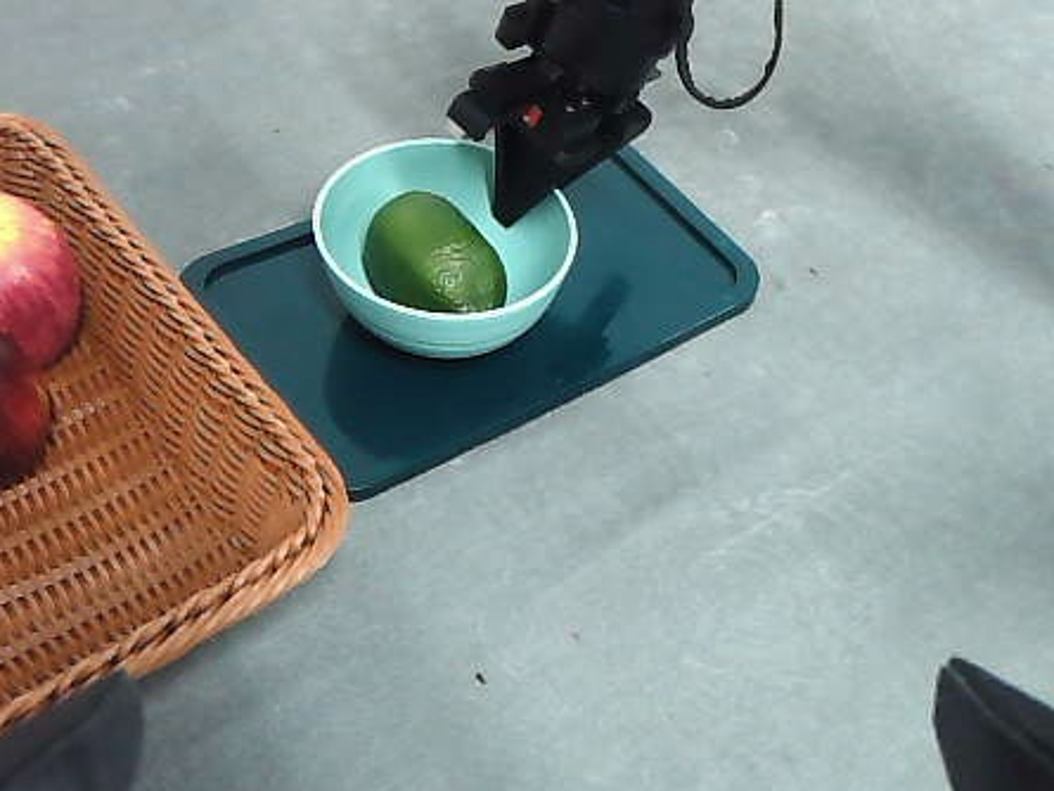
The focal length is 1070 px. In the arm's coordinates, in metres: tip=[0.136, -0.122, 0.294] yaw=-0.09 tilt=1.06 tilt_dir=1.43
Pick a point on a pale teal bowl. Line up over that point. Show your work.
Pale teal bowl: at (389, 325)
Where the gripper would land: below the image
Gap right in the image ~ -0.050 m
Gap up in the image ~ 0.292 m
Image right, in the arm's axes = (cos(yaw), sin(yaw)) = (cos(-0.09), sin(-0.09)) = (0.996, -0.090)
Image up, in the arm's axes = (-sin(yaw), cos(yaw)) = (0.090, 0.996)
Move = gap right * image right + gap up * image up = -0.050 * (0.996, -0.090) + 0.292 * (0.090, 0.996) = (-0.024, 0.295) m
Target = tip + move = (0.136, -0.122) + (-0.024, 0.295) = (0.112, 0.173) m
Length of the move = sqrt((-0.024)**2 + 0.295**2) = 0.296 m
Lined up before the move (within 0.02 m)? 0.296 >= 0.02, so no
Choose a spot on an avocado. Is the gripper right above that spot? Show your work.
Avocado: at (434, 254)
Where the gripper would land: below the image
Gap right in the image ~ -0.033 m
Gap up in the image ~ 0.327 m
Image right, in the arm's axes = (cos(yaw), sin(yaw)) = (cos(-0.09), sin(-0.09)) = (0.996, -0.090)
Image up, in the arm's axes = (-sin(yaw), cos(yaw)) = (0.090, 0.996)
Move = gap right * image right + gap up * image up = -0.033 * (0.996, -0.090) + 0.327 * (0.090, 0.996) = (-0.003, 0.329) m
Target = tip + move = (0.136, -0.122) + (-0.003, 0.329) = (0.133, 0.207) m
Length of the move = sqrt((-0.003)**2 + 0.329**2) = 0.329 m
Lined up (within 0.02 m)? 0.329 >= 0.02, so no
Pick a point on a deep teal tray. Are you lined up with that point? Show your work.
Deep teal tray: at (657, 299)
Where the gripper would land: below the image
Gap right in the image ~ 0.081 m
Gap up in the image ~ 0.356 m
Image right, in the arm's axes = (cos(yaw), sin(yaw)) = (cos(-0.09), sin(-0.09)) = (0.996, -0.090)
Image up, in the arm's axes = (-sin(yaw), cos(yaw)) = (0.090, 0.996)
Move = gap right * image right + gap up * image up = 0.081 * (0.996, -0.090) + 0.356 * (0.090, 0.996) = (0.113, 0.347) m
Target = tip + move = (0.136, -0.122) + (0.113, 0.347) = (0.249, 0.225) m
Length of the move = sqrt(0.113**2 + 0.347**2) = 0.365 m
Lined up (within 0.02 m)? 0.365 >= 0.02, so no
